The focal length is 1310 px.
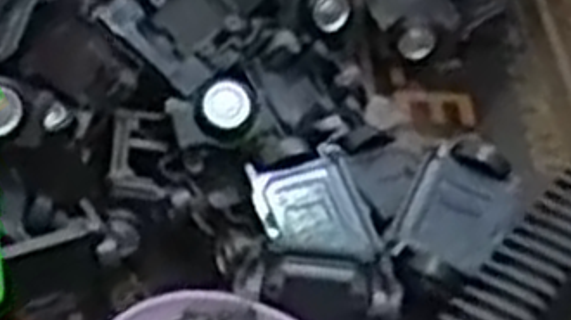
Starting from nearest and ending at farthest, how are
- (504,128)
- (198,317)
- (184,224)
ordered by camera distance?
(198,317)
(184,224)
(504,128)

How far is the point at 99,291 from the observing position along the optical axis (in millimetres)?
500

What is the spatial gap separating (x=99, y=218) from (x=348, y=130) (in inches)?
4.90

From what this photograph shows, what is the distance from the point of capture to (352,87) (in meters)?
0.594

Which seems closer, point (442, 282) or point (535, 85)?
point (442, 282)

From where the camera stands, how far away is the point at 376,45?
0.650 metres

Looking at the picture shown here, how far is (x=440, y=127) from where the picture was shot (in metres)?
0.614

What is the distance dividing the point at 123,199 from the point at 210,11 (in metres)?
0.126

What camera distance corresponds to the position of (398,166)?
55.8 cm

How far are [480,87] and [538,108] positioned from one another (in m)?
0.034

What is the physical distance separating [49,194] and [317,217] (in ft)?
0.340

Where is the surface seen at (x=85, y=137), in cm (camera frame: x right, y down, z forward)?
(-7.8, -0.9, 51.1)

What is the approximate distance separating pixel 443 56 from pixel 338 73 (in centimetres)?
7.7

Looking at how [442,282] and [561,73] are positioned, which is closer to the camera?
[442,282]

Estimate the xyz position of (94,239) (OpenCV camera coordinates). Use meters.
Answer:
(-0.071, 0.030, 0.486)

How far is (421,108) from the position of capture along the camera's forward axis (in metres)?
0.622

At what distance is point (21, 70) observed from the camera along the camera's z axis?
1.695 ft

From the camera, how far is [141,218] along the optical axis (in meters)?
0.509

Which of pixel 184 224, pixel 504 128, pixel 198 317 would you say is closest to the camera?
pixel 198 317

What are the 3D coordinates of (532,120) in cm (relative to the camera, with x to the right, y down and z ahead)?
(11.6, -1.9, 62.4)

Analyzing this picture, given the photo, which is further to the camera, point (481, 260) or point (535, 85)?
point (535, 85)

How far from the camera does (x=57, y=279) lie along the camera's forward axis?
1.613 feet

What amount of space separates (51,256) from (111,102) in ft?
0.260
